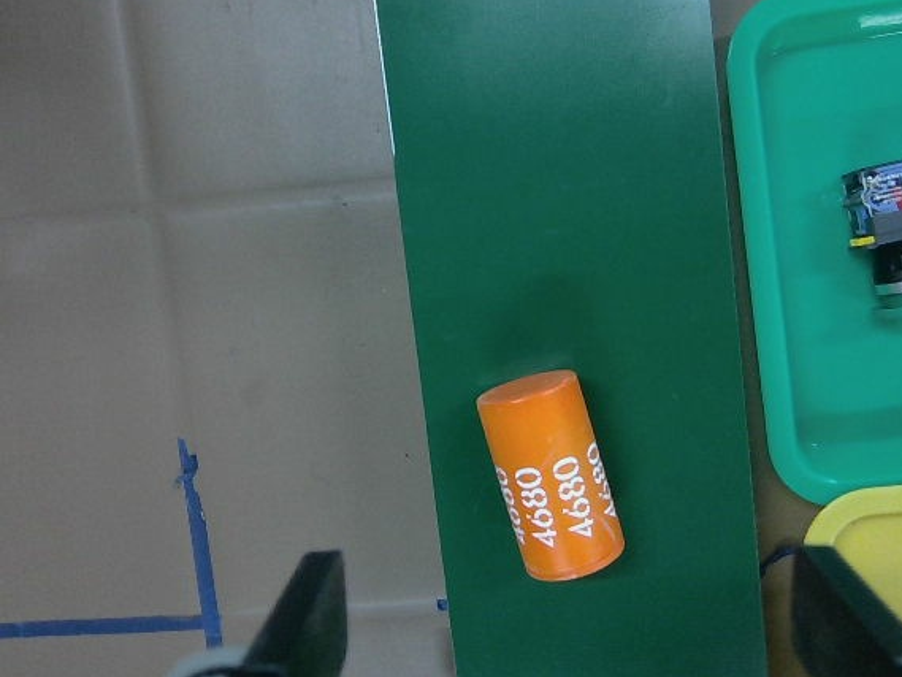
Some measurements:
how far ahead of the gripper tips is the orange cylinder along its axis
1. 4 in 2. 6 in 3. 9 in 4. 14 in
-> 2
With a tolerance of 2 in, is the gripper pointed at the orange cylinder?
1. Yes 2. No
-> 1
